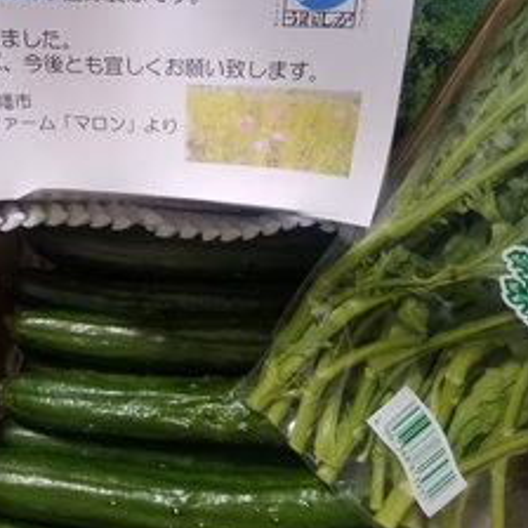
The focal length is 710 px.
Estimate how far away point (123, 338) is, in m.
0.34
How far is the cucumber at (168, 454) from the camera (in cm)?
33.7
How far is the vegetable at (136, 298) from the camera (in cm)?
36.2
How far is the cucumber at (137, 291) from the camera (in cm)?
36.2
